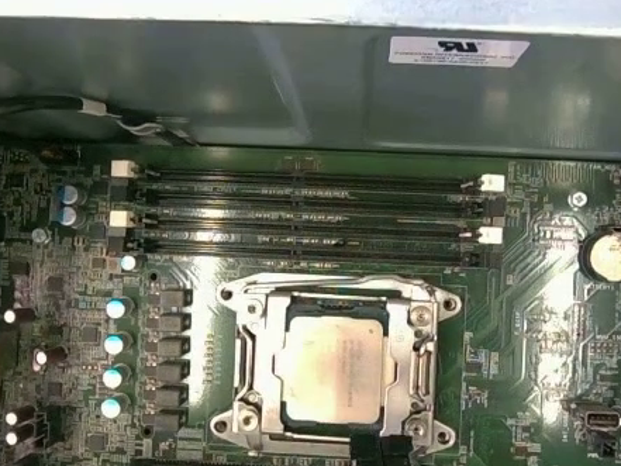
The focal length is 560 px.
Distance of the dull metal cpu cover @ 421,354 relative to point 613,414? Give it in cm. 7.9
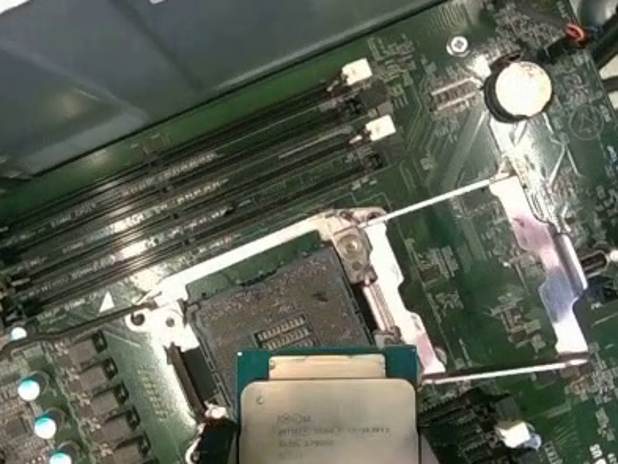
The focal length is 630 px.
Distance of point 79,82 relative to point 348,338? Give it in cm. 12.9
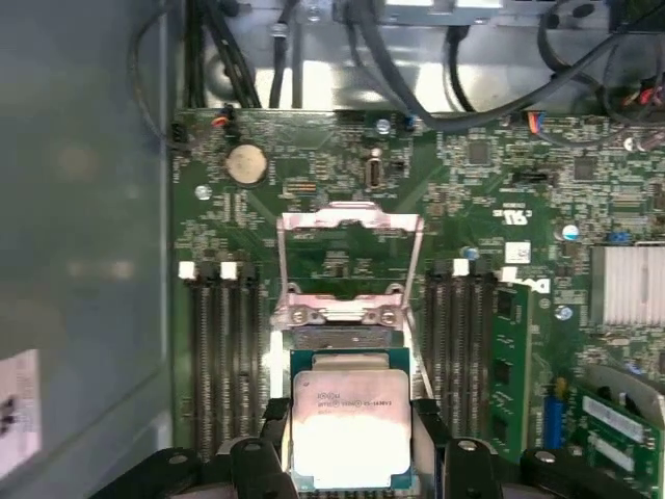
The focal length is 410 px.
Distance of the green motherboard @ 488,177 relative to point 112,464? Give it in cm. 22.0
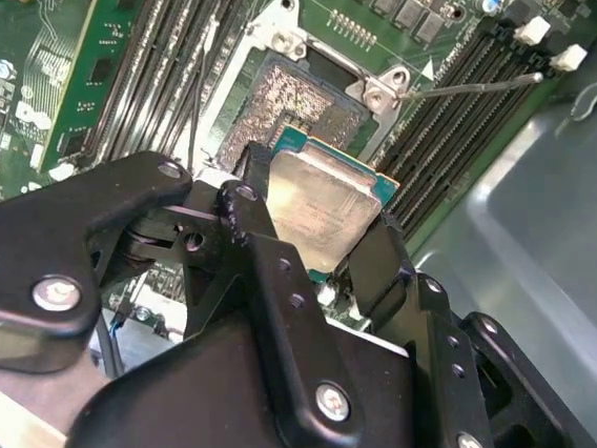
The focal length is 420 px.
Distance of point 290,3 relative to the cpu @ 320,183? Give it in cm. 8.1
